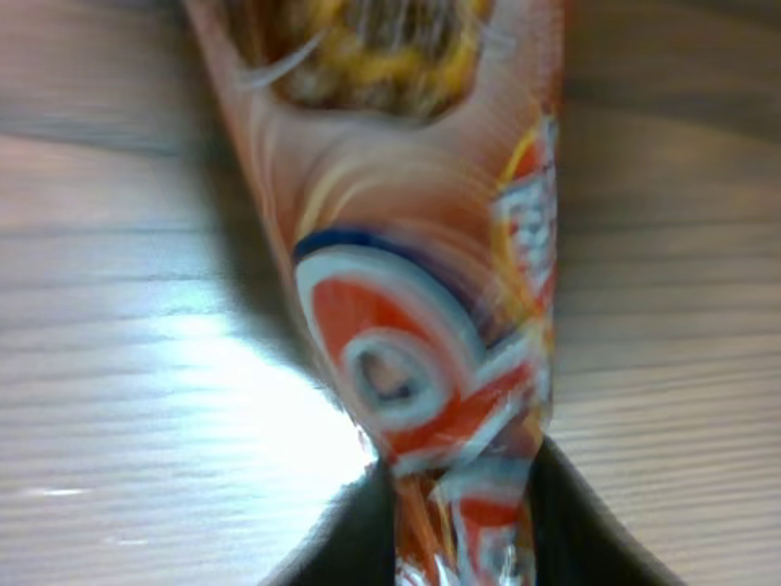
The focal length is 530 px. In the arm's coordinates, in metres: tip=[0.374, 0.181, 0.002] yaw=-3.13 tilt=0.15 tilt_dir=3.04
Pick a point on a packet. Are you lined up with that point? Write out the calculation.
Packet: pixel (389, 96)
Where the gripper would land: (454, 484)
Offset right in the image: about -0.009 m
Offset up in the image: about 0.066 m
Image right, in the arm's axes = (cos(yaw), sin(yaw)) = (cos(-3.13), sin(-3.13)) = (-1.000, -0.012)
Image up, in the arm's axes = (-sin(yaw), cos(yaw)) = (0.012, -1.000)
Move = offset right * image right + offset up * image up = -0.009 * (-1.000, -0.012) + 0.066 * (0.012, -1.000) = (0.010, -0.066) m
Goal = tip + move = (0.374, 0.181) + (0.010, -0.066) = (0.384, 0.115) m
Length of the move = sqrt(0.010^2 + (-0.066)^2) = 0.067 m
Lined up (within 0.02 m)? 0.067 >= 0.02, so no
